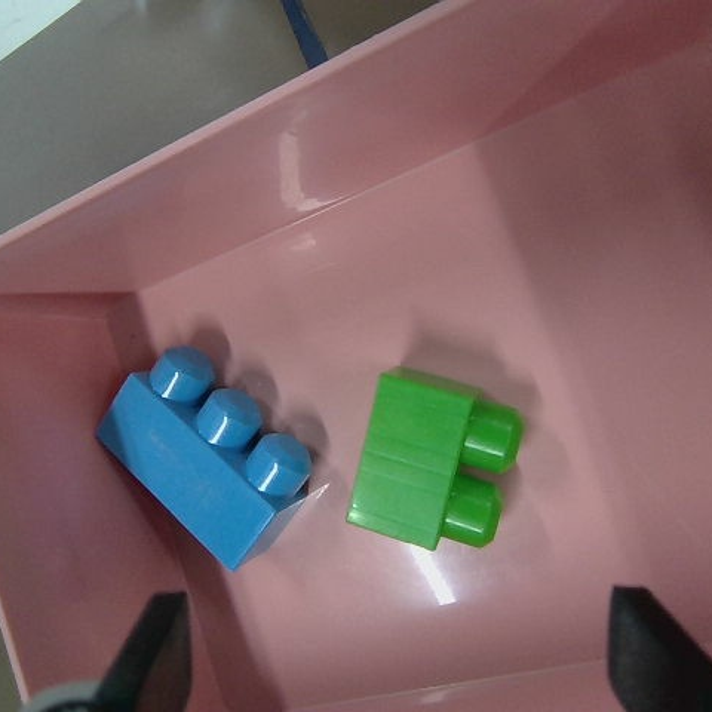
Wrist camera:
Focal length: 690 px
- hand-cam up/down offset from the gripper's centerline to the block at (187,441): 3 mm up
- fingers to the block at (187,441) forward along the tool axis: 150 mm
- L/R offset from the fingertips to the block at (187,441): 82 mm left
